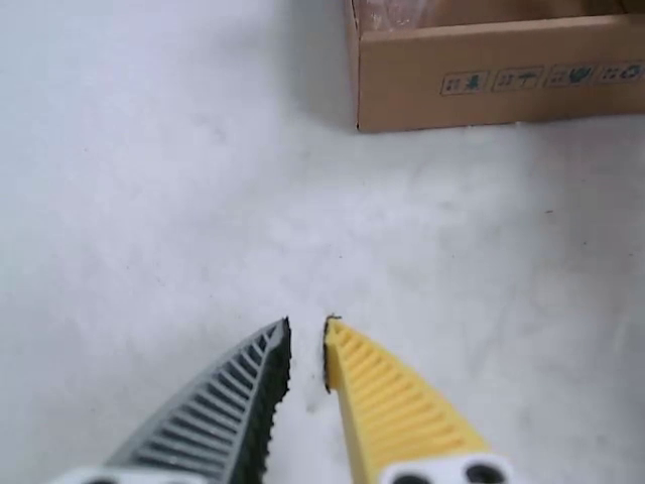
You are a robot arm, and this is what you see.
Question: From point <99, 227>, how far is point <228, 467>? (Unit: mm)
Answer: 162 mm

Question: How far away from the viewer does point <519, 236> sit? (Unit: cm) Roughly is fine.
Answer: 19 cm

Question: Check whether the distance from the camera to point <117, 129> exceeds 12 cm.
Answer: Yep

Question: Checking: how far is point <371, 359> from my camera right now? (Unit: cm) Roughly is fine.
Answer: 12 cm

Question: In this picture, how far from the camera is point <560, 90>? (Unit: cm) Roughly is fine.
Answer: 20 cm

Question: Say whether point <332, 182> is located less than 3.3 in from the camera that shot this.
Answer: Nope

